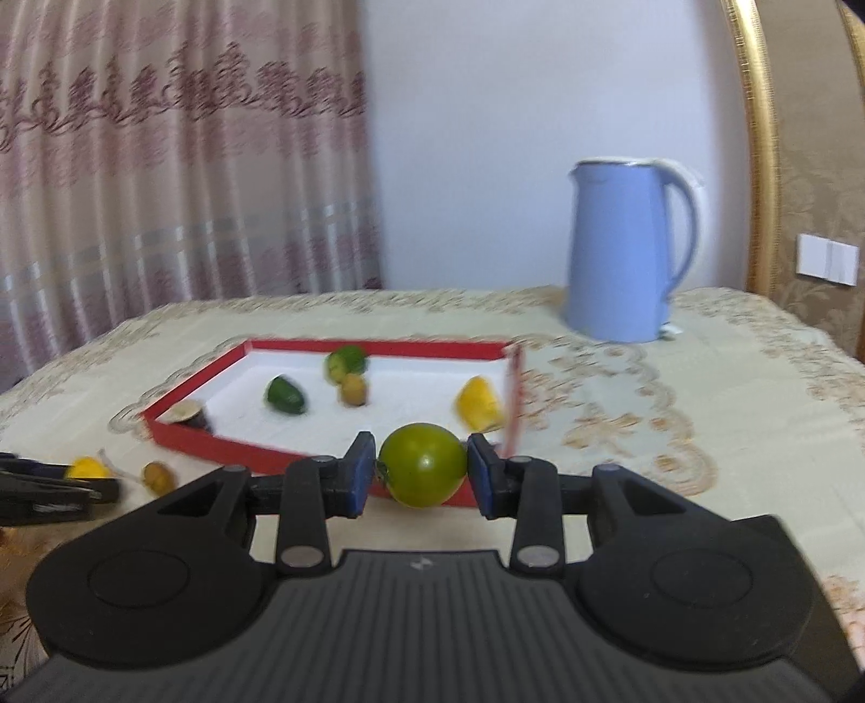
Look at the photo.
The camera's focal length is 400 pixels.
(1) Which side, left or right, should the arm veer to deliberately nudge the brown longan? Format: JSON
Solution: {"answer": "left"}
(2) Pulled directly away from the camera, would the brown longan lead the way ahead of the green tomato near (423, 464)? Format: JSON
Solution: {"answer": "yes"}
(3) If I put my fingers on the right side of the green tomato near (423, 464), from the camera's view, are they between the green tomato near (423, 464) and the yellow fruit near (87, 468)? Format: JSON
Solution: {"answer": "no"}
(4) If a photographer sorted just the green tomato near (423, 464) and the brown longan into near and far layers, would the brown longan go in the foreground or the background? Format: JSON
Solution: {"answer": "the background"}
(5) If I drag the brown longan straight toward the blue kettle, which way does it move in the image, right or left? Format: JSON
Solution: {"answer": "right"}
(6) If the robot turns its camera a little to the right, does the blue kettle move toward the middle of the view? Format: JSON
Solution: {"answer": "yes"}
